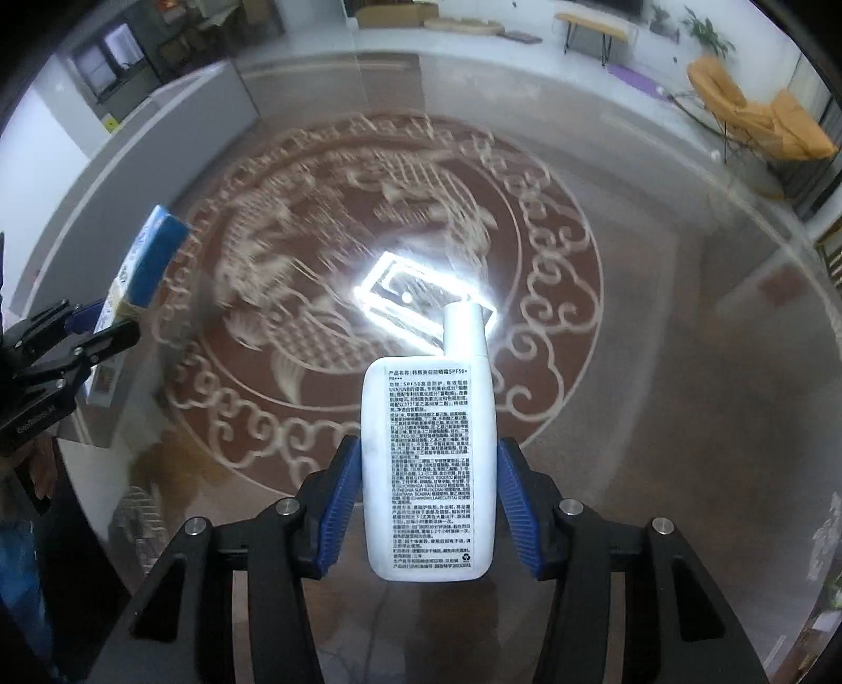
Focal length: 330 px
Estimate how far from the lens the white bottle is. Measure in centimeters.
About 11.2 cm
For a 10 cm opening, is the white bottle narrow enough?
Yes
